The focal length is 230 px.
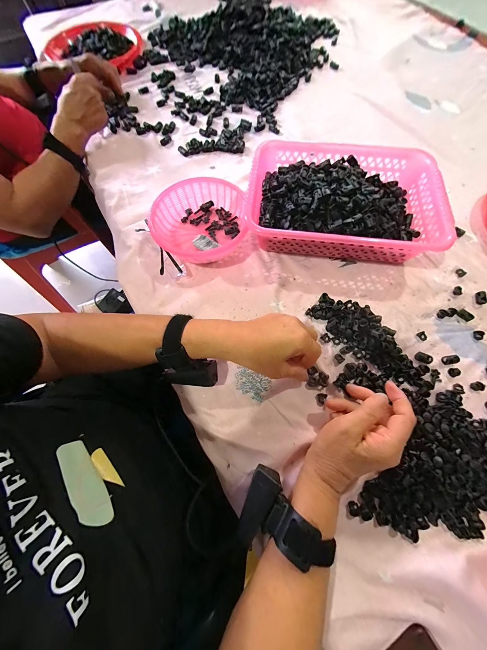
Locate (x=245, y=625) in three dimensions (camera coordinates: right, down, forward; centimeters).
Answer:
(0.2, 26.8, 20.8)

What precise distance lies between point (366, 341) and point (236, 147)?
49.3cm

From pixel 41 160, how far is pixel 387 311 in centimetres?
71.5

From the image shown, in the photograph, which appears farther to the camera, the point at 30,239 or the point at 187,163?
the point at 30,239

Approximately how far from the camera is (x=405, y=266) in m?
0.405

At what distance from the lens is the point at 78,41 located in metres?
0.640

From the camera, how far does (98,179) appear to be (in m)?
0.483

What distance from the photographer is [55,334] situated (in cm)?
24.7

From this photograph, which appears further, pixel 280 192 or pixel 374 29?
pixel 374 29

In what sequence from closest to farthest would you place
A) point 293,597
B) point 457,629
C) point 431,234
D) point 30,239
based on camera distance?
point 293,597, point 457,629, point 431,234, point 30,239

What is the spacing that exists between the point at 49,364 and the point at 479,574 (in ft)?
1.682

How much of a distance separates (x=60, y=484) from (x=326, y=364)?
1.048 ft

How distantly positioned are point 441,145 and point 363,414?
0.644 metres

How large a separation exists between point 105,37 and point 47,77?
0.202 metres

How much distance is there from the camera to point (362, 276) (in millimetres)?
399

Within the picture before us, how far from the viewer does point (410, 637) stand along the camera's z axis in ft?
0.783

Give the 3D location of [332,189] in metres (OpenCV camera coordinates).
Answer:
(0.138, -0.209, 0.360)

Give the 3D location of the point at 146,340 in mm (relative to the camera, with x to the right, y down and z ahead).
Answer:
(-117, 18, 280)

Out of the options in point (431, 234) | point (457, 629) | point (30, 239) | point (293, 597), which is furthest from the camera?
point (30, 239)

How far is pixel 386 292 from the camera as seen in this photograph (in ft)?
1.274

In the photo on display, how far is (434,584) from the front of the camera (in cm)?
24.8

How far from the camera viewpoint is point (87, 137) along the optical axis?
505mm

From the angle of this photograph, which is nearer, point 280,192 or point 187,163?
point 280,192
